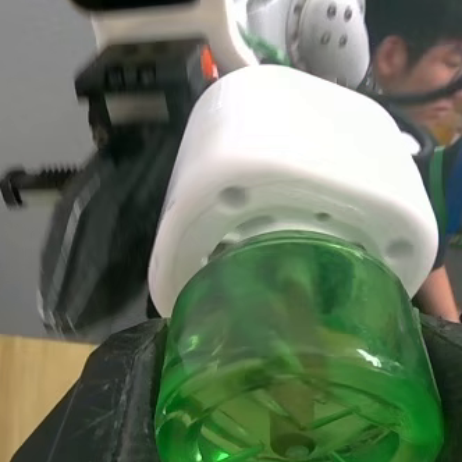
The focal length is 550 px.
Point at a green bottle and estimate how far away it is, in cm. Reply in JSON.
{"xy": [298, 408], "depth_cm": 8.1}
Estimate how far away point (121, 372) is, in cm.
7.5
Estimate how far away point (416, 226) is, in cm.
10.1
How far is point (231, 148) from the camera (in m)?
0.096
